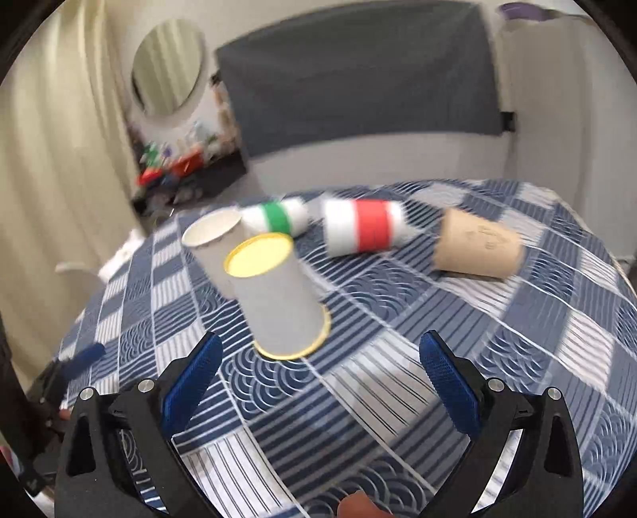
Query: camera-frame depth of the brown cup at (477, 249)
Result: 19 centimeters.
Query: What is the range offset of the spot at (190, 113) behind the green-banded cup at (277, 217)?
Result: 63 centimeters.
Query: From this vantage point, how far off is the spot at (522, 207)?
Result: 28 centimeters.
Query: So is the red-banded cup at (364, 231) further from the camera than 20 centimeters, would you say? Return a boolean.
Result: True
